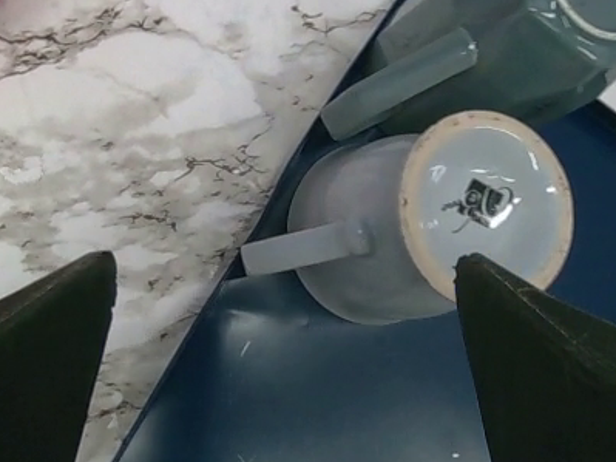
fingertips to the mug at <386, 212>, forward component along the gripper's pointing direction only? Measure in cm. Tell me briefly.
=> About 4.4 cm.
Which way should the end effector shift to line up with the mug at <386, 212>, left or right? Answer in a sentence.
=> I'd say right.
